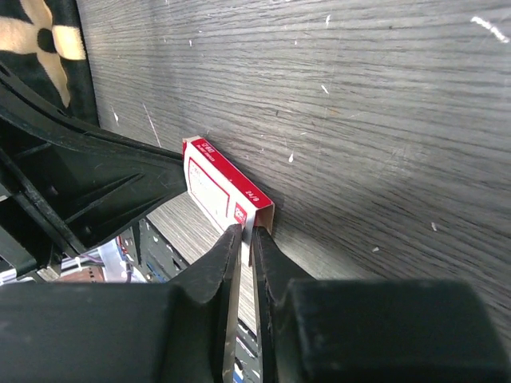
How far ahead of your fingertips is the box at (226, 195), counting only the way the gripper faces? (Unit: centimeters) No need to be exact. 2
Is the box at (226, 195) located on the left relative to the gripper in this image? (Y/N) Y
